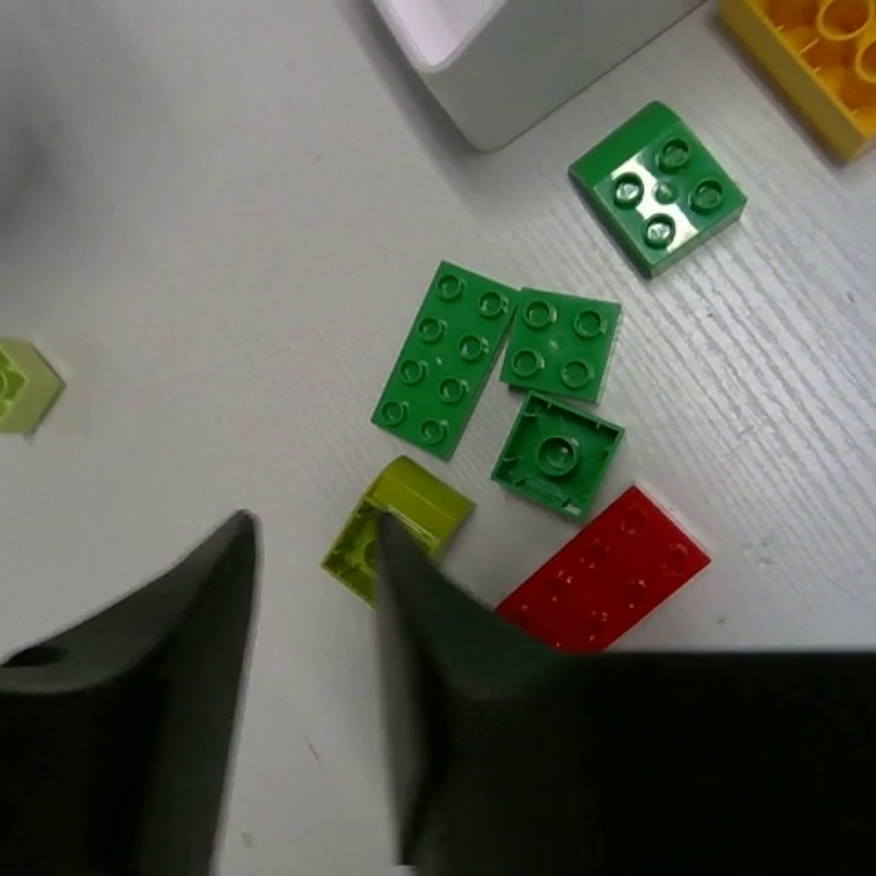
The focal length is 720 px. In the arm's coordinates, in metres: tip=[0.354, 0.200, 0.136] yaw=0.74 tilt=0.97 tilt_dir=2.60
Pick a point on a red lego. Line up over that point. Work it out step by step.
Red lego: at (630, 557)
Going straight down, the gripper lands at: (441, 505)
Offset right in the image: about 0.060 m
Offset up in the image: about -0.014 m
Image right, in the arm's axes = (cos(yaw), sin(yaw)) = (cos(0.74), sin(0.74)) = (0.738, 0.674)
Image up, in the arm's axes = (-sin(yaw), cos(yaw)) = (-0.674, 0.738)
Move = offset right * image right + offset up * image up = 0.060 * (0.738, 0.674) + (-0.014) * (-0.674, 0.738) = (0.054, 0.030) m
Target = tip + move = (0.354, 0.200) + (0.054, 0.030) = (0.408, 0.230) m
Length of the move = sqrt(0.054^2 + 0.030^2) = 0.062 m
Already lined up (within 0.02 m)? 0.062 >= 0.02, so no
